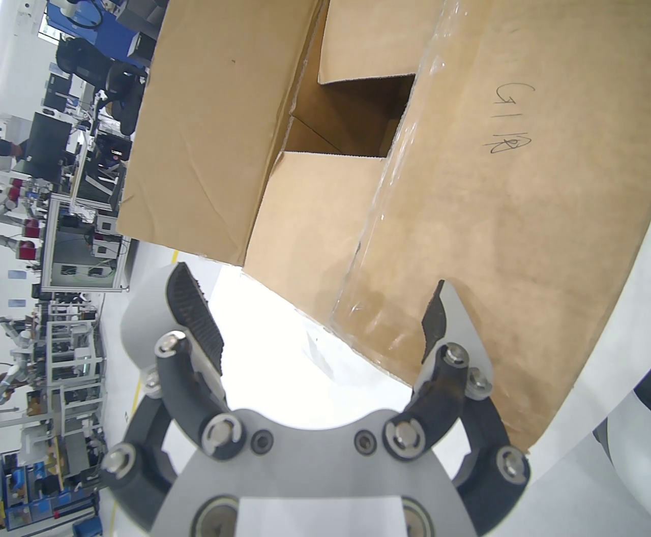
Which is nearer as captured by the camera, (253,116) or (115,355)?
(253,116)

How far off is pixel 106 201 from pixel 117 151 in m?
1.07

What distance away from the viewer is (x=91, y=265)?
2.81 m

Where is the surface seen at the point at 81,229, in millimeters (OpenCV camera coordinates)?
(-2827, -508, 2768)

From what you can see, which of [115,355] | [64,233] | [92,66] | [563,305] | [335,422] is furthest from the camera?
[115,355]

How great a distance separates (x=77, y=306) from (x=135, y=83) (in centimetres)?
398.6

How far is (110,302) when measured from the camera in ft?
12.49

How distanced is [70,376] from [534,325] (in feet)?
18.61

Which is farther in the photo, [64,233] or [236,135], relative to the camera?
[64,233]

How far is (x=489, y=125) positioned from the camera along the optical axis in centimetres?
11.7

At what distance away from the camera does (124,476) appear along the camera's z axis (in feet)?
0.18

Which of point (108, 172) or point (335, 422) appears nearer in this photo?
point (335, 422)

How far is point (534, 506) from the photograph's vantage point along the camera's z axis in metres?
0.20

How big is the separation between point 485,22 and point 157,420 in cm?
24.1

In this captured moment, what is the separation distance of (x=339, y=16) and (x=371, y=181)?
0.505 feet

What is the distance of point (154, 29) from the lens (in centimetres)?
234.2

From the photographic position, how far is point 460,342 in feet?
0.30

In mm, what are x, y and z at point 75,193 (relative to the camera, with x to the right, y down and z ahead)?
(-2382, -775, 2249)

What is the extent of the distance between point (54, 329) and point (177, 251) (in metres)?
3.61

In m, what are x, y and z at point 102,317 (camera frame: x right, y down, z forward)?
(-3.798, 0.814, 4.133)

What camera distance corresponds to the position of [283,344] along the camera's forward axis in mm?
431

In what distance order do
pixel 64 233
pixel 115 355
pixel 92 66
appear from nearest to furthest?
pixel 92 66 < pixel 64 233 < pixel 115 355

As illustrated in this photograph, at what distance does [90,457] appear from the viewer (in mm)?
3612
